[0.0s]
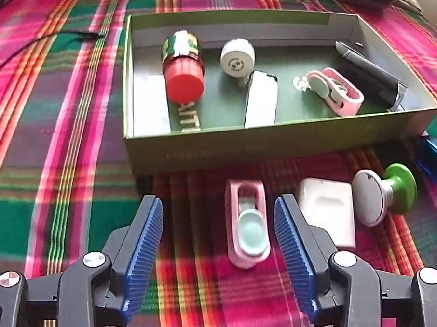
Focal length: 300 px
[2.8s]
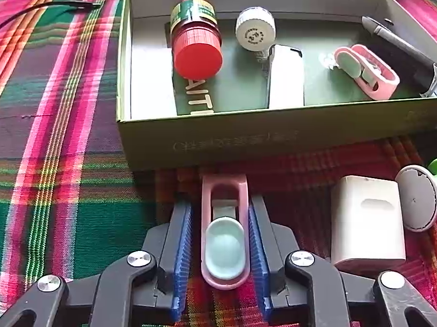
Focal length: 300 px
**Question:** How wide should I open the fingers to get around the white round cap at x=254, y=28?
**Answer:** 2.8 centimeters

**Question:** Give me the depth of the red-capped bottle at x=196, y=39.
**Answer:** 15.8 centimeters

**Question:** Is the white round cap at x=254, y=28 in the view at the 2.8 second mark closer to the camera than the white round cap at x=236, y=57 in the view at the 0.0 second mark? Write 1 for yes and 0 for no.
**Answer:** 1

